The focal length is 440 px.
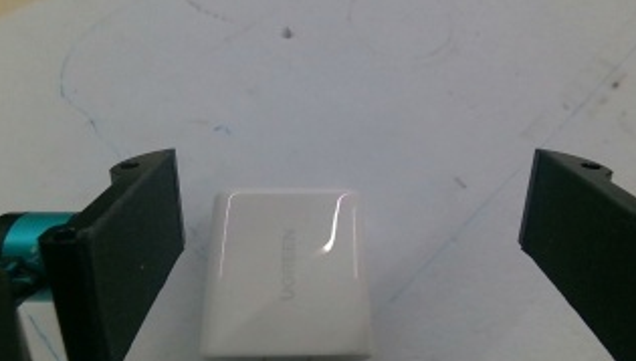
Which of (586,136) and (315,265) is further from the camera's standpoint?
(586,136)

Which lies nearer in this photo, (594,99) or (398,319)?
(398,319)

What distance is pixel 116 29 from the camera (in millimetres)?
199

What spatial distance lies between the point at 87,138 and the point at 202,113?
4.6 cm

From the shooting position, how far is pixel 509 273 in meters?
0.158

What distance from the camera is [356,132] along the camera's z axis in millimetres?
181

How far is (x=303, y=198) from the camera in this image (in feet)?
0.452

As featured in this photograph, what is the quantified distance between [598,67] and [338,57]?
12.2 centimetres

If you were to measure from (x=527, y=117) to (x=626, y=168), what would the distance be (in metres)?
0.043

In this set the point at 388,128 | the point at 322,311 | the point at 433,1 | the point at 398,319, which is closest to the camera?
the point at 322,311

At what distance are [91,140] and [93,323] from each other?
12.3 centimetres

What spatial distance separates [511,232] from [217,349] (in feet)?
0.370

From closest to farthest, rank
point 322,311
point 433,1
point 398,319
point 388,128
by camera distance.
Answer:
point 322,311 → point 398,319 → point 388,128 → point 433,1

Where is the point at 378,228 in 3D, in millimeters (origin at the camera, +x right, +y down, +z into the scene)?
(22, 18, 162)

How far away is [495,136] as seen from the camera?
0.183m

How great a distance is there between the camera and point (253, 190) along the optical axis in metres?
0.139

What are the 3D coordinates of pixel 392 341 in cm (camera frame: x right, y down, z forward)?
(2.4, 5.3, 14.5)

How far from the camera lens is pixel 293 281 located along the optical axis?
4.93 inches

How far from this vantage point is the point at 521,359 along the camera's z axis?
145 mm

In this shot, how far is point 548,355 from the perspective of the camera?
0.146 m

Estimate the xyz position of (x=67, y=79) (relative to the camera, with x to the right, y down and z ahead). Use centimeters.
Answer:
(-10.8, -4.3, 18.5)

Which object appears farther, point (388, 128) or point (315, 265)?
point (388, 128)

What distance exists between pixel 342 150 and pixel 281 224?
5.4 cm
